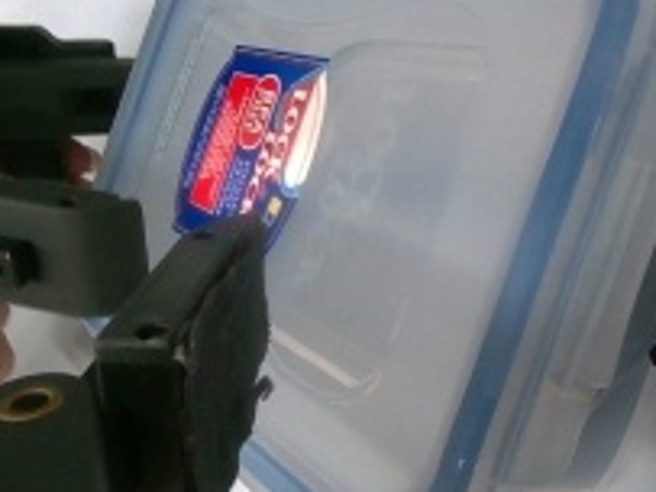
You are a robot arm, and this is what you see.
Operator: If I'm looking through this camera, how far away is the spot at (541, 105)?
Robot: roughly 2.7 inches
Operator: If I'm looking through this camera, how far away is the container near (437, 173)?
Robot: roughly 3.0 inches
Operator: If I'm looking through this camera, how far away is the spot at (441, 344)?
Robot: roughly 2.8 inches
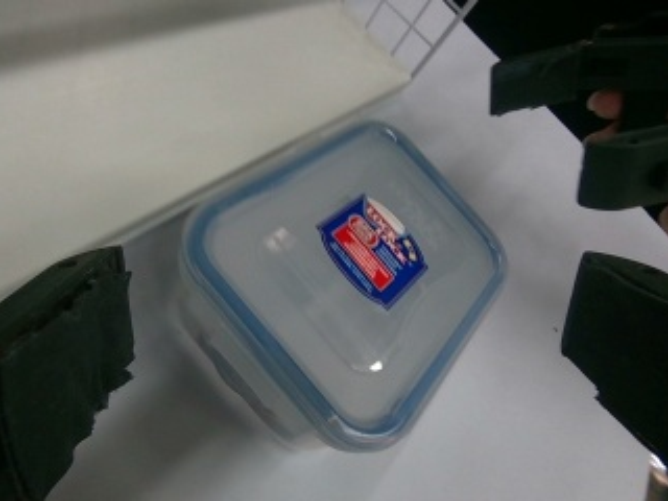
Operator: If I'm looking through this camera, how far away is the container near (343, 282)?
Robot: roughly 5.8 inches
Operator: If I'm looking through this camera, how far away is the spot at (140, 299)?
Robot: roughly 6.5 inches
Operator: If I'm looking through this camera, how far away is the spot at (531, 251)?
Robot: roughly 12.0 inches
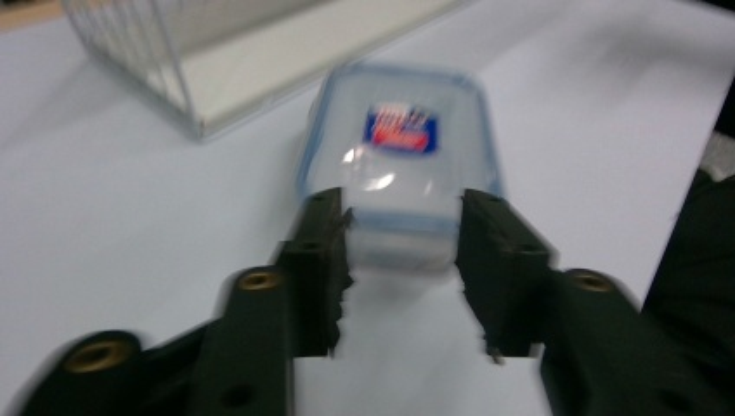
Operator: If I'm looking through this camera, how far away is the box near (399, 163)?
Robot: roughly 6.7 inches
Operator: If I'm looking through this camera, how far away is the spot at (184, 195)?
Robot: roughly 8.6 inches
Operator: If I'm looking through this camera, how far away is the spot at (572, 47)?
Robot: roughly 14.5 inches
